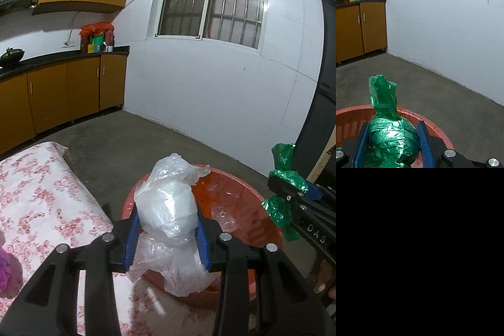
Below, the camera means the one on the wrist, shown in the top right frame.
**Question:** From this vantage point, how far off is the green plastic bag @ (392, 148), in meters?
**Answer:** roughly 0.095 m

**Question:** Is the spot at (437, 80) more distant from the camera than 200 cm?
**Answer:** nope

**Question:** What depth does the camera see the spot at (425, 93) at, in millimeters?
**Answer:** roughly 1264 mm

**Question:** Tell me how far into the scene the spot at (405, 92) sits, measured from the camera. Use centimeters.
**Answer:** roughly 125.9 cm

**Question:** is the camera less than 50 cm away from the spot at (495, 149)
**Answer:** nope

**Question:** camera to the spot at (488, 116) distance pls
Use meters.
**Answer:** roughly 1.026 m

